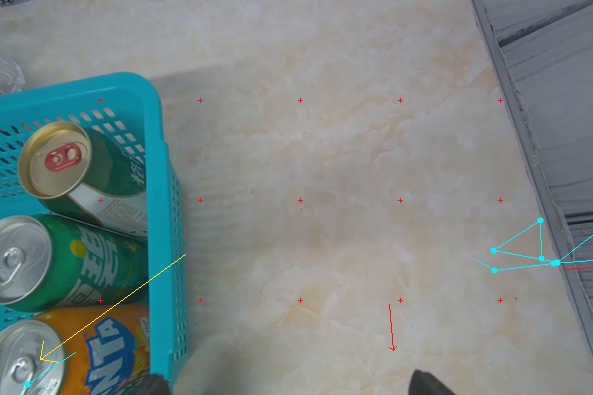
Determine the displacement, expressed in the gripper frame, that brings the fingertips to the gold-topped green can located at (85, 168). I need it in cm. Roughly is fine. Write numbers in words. Fourteen centimetres left / five centimetres up / eleven centimetres forward.
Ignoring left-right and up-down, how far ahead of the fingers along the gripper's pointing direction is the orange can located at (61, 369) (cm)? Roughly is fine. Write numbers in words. Four centimetres.
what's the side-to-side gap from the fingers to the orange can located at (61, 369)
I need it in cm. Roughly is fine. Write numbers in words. Thirteen centimetres left.
